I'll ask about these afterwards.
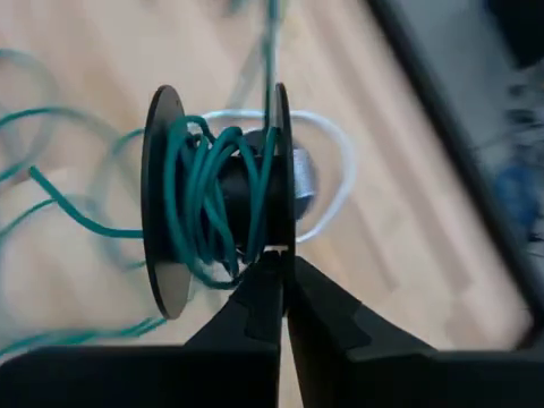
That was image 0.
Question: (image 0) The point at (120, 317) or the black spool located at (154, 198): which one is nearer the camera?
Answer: The black spool located at (154, 198), I think.

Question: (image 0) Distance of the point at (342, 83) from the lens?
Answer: I'd say 34.5 cm.

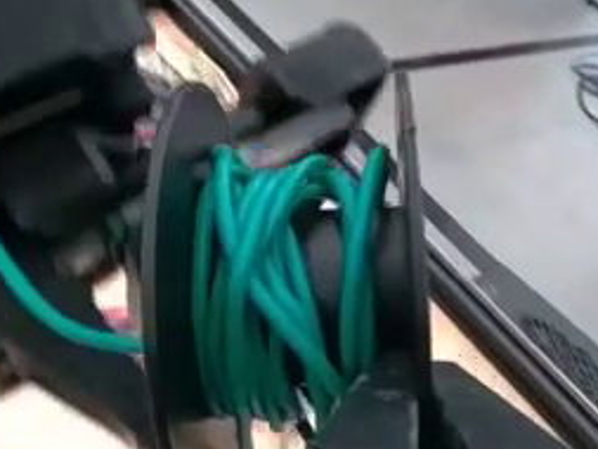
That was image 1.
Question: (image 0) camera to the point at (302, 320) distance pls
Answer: I'd estimate 8.2 cm.

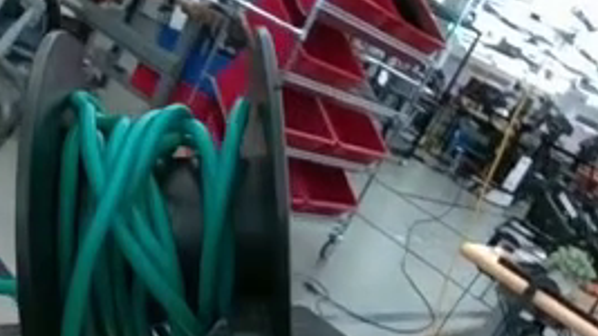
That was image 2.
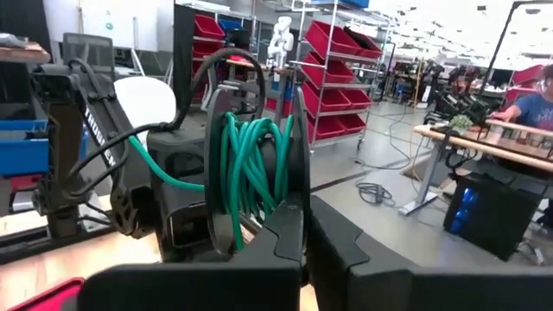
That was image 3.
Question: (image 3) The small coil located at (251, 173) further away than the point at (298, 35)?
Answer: No

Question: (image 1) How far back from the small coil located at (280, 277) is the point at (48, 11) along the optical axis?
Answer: Roughly 3.7 cm.

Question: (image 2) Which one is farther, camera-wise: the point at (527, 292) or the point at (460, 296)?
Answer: the point at (460, 296)

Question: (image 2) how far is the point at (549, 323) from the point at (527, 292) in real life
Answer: Just about 16.9 cm.

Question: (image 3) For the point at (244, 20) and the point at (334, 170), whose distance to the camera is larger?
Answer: Probably the point at (244, 20).

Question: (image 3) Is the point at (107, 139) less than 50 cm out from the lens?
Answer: Yes

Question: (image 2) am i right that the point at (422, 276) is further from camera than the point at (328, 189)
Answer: Yes

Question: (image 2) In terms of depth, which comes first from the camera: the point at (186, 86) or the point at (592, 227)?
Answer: That's the point at (592, 227).

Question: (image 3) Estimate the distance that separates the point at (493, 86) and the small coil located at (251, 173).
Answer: They're about 599.1 cm apart.

